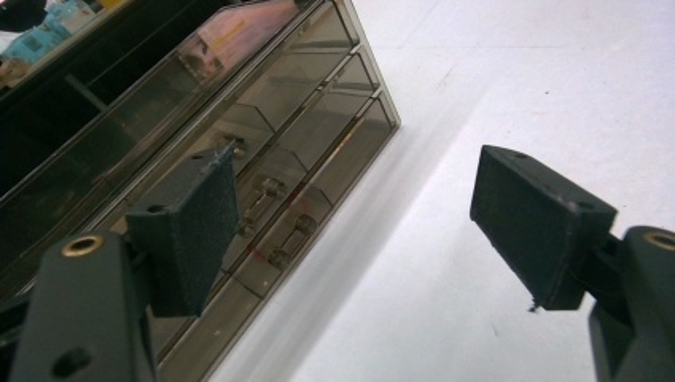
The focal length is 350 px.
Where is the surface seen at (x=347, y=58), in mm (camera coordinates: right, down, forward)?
(6, -78, 202)

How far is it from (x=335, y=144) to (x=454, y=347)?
0.127 m

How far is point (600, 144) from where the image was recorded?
0.178 meters

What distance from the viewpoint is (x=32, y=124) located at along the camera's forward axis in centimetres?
130.0

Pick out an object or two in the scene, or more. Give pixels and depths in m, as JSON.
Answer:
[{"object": "box", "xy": [241, 134], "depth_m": 0.167}]

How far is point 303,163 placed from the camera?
0.199 metres

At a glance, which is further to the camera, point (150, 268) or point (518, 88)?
point (518, 88)

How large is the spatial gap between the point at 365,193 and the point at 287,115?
0.075 m

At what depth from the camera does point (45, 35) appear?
98.0 centimetres

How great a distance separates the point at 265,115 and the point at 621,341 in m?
0.156

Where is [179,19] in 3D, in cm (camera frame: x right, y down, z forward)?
(-76.9, -83.2, 166.2)

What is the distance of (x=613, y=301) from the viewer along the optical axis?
0.067 m

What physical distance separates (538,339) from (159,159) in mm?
172

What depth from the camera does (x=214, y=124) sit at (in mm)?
155

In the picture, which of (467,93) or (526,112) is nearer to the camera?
(526,112)

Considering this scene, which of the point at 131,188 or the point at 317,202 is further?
the point at 317,202

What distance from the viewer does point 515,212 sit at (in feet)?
0.294

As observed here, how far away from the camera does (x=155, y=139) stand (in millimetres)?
255
